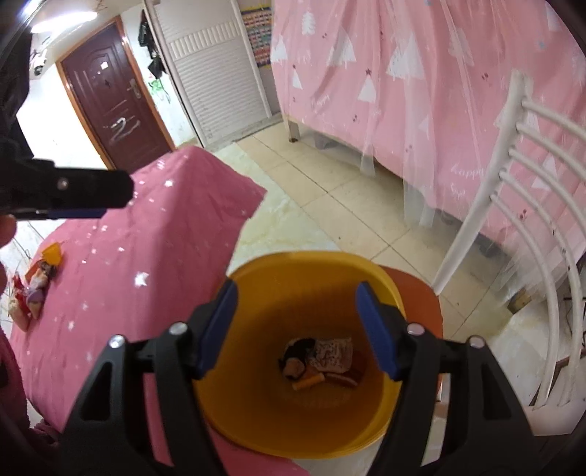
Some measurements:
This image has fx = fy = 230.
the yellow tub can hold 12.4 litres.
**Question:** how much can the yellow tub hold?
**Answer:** it can hold 12.4 litres.

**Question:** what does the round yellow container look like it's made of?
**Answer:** it looks like plastic.

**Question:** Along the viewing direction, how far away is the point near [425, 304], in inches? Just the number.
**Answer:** 14.8

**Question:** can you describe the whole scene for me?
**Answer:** a dark two-fingered gripper is held over a round yellow tub with a few small items at the bottom. to the left is a table covered with a pink cloth, and to the right there's pink fabric with white tree shapes and a white curved-bar frame. the floor is light tile, and a dark reddish-brown door stands in the background.

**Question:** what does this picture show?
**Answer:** it shows a gripper reaching toward a yellow tub with some small things in it, in a room with pink fabrics and a tiled floor.

